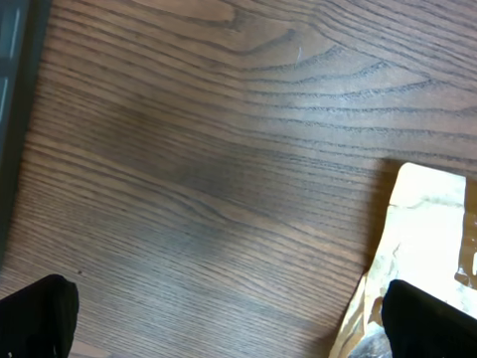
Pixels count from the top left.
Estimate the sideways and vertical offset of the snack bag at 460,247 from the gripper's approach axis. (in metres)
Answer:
Right: 0.158 m, down: 0.063 m
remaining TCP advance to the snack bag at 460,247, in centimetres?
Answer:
10.3 cm
